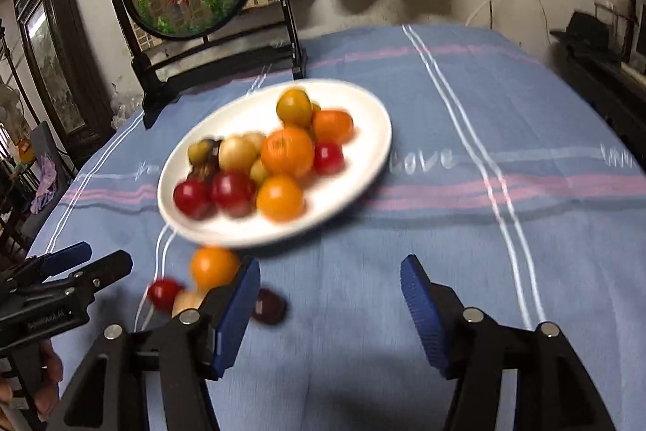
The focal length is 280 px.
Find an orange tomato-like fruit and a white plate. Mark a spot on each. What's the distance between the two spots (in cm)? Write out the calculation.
Orange tomato-like fruit: pixel (289, 150), depth ≈ 22.3 cm
White plate: pixel (250, 113), depth ≈ 36.1 cm
Gap across the image ≈ 10.5 cm
Depth gap = 36.1 − 22.3 = 13.8 cm
Straight-line distance = √(gap across the image² + depth gap²) = √(10.5² + 13.8²) = 17.3 cm
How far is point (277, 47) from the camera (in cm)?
47.1
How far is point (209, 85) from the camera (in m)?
0.541
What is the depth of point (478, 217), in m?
0.197
